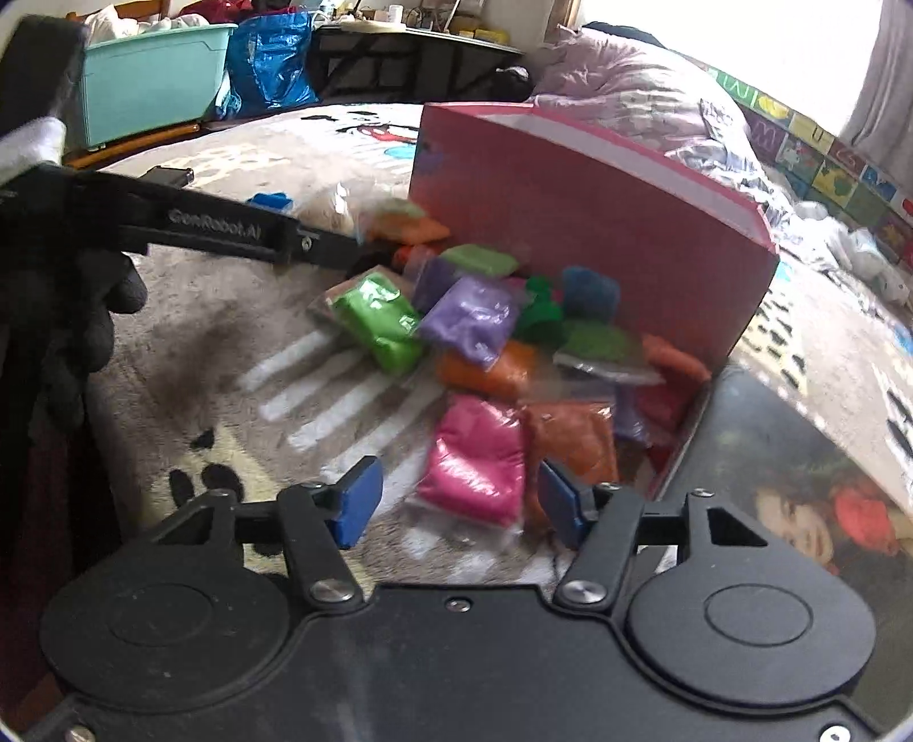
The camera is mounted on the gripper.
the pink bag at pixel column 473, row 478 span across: 40 mm.
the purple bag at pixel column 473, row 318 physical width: 40 mm.
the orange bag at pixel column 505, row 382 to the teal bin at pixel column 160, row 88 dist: 1194 mm.
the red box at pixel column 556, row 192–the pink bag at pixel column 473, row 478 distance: 188 mm.
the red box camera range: 253 mm.
